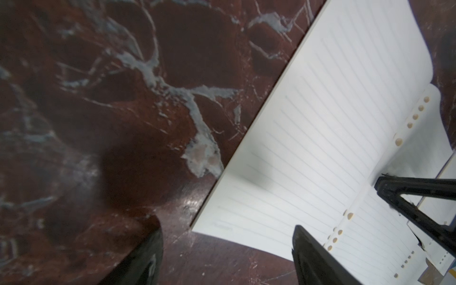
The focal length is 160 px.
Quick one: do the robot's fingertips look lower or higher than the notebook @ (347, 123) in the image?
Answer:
lower
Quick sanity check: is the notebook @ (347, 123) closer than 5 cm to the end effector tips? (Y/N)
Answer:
N
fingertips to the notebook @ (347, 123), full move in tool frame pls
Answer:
right: 10.0 cm, up: 4.1 cm, forward: 6.3 cm
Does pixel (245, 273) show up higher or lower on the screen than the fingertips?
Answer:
lower
